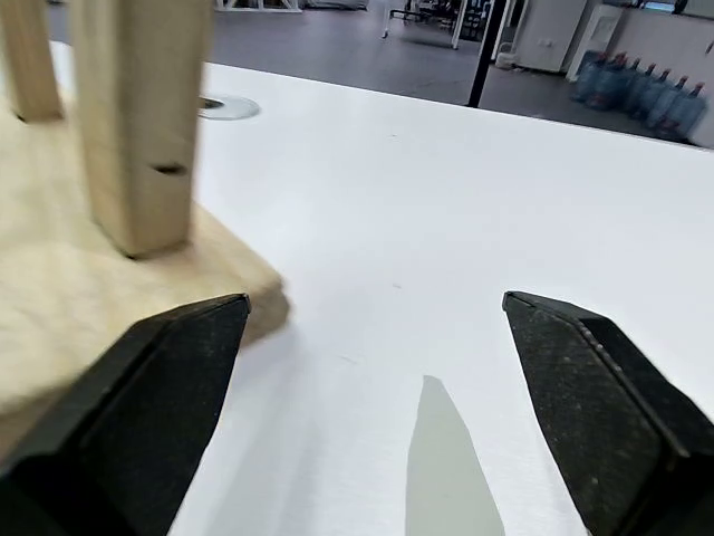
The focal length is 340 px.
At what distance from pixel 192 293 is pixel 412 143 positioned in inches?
8.94

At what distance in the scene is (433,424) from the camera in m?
0.11

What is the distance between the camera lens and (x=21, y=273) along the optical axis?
96 mm

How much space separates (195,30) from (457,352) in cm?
12.6

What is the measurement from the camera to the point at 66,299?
0.307 feet

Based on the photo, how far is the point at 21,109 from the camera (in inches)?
6.88

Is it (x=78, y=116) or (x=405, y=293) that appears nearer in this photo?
(x=78, y=116)

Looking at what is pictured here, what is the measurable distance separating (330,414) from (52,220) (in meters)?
0.12

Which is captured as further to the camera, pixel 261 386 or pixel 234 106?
pixel 234 106

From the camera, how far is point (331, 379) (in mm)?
115

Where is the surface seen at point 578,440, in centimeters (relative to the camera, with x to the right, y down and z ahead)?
(4.0, 3.0, 6.5)

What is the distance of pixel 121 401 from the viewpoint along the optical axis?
0.05 m

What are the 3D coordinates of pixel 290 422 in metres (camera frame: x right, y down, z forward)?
(-0.025, 0.042, 0.102)

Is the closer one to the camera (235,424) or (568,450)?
(568,450)

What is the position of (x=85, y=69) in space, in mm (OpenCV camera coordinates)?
(-73, -54, 85)

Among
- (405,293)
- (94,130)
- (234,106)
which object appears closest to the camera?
(94,130)

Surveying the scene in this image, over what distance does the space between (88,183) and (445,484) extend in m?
0.15

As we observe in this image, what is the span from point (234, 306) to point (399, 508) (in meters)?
0.07

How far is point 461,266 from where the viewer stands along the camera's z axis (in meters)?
0.17

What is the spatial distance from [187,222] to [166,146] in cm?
2.9

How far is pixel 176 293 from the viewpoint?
99mm

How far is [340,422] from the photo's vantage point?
104mm

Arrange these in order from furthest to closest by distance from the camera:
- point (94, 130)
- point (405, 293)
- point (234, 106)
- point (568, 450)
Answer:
point (234, 106), point (405, 293), point (94, 130), point (568, 450)
